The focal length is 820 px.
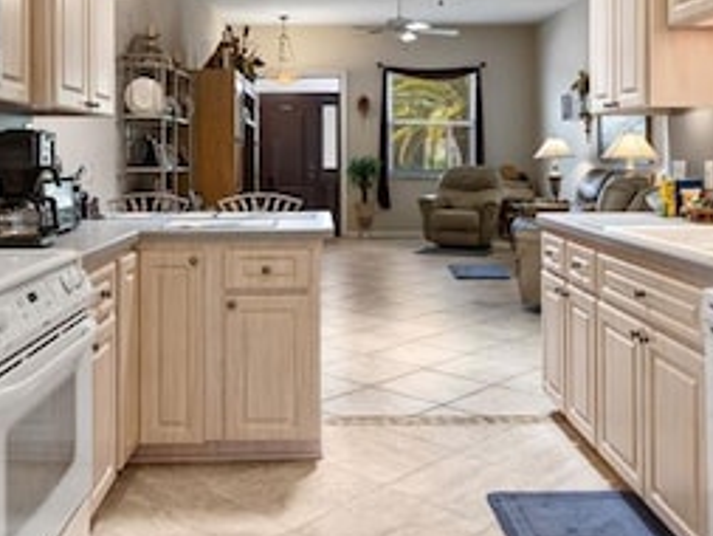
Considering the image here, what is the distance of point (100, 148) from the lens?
4.58 metres

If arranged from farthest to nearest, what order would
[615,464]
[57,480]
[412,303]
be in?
[412,303] > [615,464] > [57,480]

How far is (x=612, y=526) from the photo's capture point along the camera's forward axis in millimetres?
2779

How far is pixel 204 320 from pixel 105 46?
1.40 m

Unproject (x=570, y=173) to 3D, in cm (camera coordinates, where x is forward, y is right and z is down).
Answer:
(945, 245, -112)

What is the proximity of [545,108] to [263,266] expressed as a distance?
8.19 metres

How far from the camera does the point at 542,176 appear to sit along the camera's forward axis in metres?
10.7

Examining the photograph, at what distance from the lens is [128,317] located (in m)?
2.98

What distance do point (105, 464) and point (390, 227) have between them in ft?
28.4

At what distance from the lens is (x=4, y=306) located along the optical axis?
5.85 ft

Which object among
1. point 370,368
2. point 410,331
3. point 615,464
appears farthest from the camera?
point 410,331

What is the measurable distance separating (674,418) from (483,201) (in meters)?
7.12

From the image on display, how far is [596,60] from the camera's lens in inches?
154

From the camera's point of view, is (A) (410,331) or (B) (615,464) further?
(A) (410,331)

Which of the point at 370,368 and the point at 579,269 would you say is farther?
the point at 370,368

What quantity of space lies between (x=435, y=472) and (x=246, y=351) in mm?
840

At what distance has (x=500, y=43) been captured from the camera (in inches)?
429

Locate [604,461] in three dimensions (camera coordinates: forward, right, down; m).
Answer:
(3.21, 0.92, 0.70)

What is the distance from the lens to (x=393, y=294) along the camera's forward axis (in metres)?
6.93

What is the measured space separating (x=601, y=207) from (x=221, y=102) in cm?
334

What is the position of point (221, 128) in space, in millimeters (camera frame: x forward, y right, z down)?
(7123, -1197, -1247)

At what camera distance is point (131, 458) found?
127 inches

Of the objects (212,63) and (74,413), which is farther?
(212,63)
